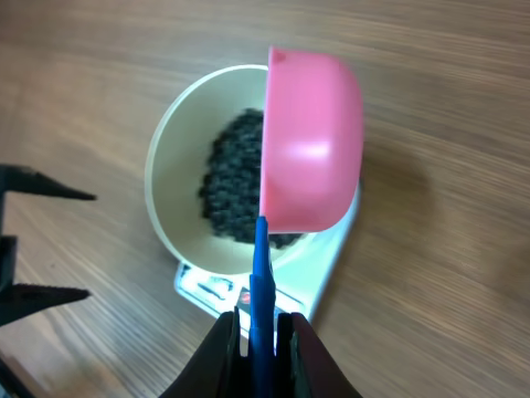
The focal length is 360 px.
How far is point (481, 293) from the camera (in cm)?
28.7
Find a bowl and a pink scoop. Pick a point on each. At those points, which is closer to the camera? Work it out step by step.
Bowl: pixel (228, 92), depth ≈ 31.8 cm
Pink scoop: pixel (314, 122), depth ≈ 14.3 cm
Depths: 14.3 < 31.8
Closer to the camera: pink scoop
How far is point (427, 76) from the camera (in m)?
0.323
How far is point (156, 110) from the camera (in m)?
0.462
